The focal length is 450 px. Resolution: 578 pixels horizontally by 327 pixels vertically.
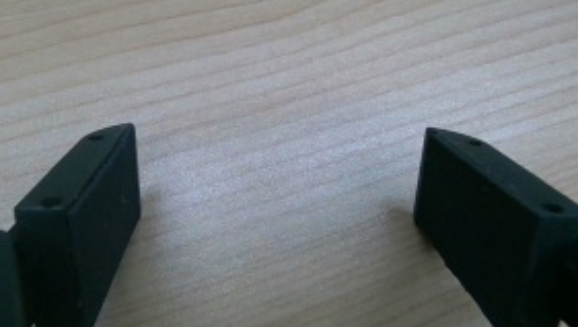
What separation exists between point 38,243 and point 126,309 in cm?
3.9

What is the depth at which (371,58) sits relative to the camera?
13.2cm

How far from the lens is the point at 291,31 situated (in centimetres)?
13.3

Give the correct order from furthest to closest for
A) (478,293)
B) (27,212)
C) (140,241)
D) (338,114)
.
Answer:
(338,114)
(140,241)
(478,293)
(27,212)

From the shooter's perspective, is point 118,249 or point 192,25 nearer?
point 118,249

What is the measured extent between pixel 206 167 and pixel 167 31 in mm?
47

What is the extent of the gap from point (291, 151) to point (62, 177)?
6.0 cm

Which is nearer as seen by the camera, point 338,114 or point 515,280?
point 515,280

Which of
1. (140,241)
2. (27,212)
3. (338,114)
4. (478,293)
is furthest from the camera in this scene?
(338,114)

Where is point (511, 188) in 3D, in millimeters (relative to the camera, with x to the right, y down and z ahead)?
(34, 4, 73)

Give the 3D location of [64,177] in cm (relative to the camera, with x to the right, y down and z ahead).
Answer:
(-3.6, 0.2, 6.8)

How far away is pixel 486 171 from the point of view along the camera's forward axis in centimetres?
7.7

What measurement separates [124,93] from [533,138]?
0.362ft

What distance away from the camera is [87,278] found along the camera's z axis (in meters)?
0.067

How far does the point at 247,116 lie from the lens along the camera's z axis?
11.9cm

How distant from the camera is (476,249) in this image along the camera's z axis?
80 mm

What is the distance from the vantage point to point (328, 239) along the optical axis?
107mm

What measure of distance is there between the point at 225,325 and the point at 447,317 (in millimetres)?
48

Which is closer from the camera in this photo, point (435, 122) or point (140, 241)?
point (140, 241)

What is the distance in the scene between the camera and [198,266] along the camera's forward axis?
100 mm

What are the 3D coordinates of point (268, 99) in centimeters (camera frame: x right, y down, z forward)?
(-0.6, -1.8, 12.2)

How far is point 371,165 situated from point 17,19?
0.368 ft

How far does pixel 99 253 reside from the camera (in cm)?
7.1
